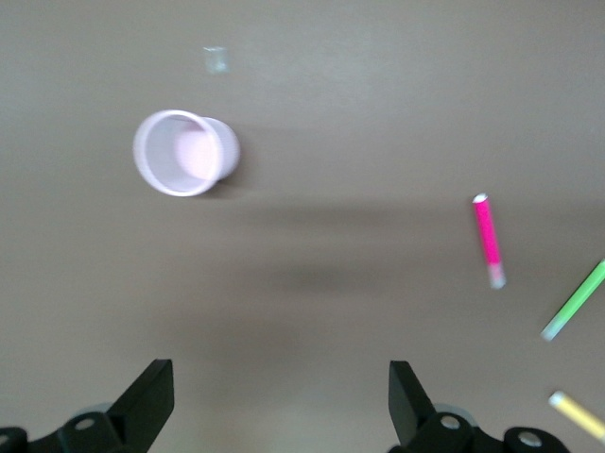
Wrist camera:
- To reach the pink marker at (482,203) starting at the cup at (185,151), which would be the wrong way to move in the image, right or left?
- Left
- If this photo were mirrored by mistake, on which side of the cup at (185,151) would the pink marker at (482,203) appear, left or right?
- Left
